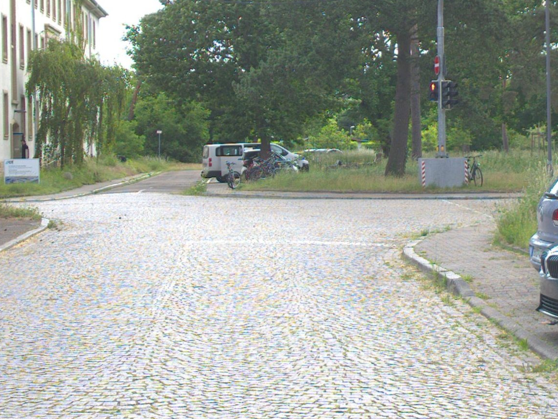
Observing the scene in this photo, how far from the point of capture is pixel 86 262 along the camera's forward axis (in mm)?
23181

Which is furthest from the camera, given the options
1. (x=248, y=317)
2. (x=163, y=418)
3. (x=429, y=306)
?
(x=429, y=306)

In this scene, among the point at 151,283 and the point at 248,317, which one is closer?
the point at 248,317

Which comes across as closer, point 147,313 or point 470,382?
point 470,382

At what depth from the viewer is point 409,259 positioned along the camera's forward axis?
23.5m

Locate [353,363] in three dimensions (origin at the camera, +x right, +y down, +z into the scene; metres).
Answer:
(0.53, 1.09, 11.85)

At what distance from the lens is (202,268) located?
21420mm

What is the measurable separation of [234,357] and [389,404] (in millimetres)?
2458

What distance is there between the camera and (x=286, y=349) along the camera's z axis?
41.4ft

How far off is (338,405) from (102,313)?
607cm

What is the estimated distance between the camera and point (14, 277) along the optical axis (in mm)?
21101

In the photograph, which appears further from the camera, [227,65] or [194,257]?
[227,65]

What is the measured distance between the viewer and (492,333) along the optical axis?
14.2 m

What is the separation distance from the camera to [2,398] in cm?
1028

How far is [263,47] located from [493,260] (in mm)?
48759

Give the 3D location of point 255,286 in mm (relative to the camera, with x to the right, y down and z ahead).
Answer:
(-256, 840, 18403)

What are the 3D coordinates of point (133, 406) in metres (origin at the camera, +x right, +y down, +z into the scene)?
(-0.86, 1.15, 9.89)

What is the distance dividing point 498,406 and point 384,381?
1164mm

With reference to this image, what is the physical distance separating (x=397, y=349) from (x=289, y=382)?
6.68 feet

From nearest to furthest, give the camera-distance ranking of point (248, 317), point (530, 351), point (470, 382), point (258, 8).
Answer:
point (470, 382) → point (530, 351) → point (248, 317) → point (258, 8)

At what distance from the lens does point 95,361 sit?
39.5 feet

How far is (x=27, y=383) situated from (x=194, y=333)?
295 centimetres

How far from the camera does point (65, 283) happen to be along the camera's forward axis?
19646mm
